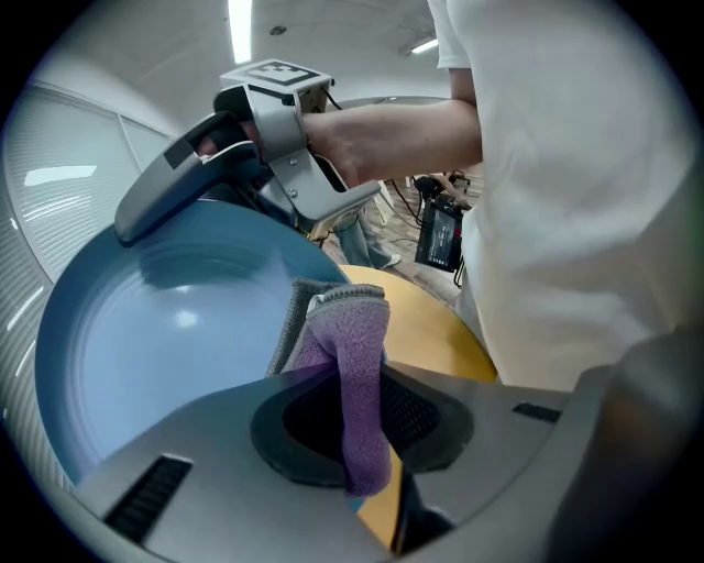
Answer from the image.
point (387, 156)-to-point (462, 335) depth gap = 5.8 inches
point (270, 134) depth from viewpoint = 2.9 inches
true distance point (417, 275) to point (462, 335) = 50.2 inches
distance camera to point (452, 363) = 10.1 inches
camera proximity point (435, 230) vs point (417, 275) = point (435, 230)
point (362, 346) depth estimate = 3.4 inches
